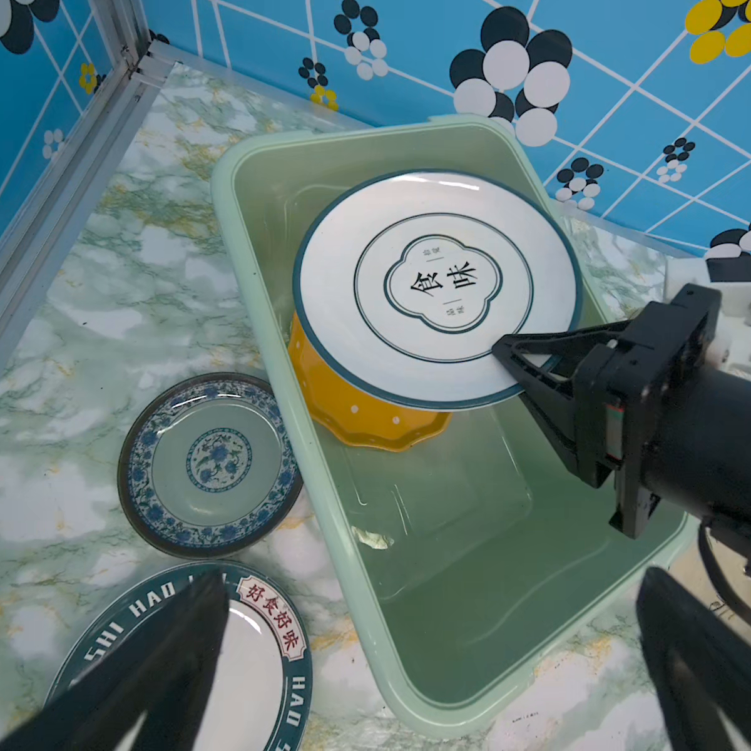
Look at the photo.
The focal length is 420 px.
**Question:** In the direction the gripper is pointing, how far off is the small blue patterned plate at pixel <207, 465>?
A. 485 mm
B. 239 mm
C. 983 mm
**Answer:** B

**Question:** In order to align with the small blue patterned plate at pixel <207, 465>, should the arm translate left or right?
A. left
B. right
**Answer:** A

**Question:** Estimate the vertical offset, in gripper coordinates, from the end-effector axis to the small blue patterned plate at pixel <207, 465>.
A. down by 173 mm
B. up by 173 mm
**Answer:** A

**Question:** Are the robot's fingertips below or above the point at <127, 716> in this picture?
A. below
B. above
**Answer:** B

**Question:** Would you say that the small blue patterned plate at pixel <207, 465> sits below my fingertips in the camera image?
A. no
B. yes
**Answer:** A

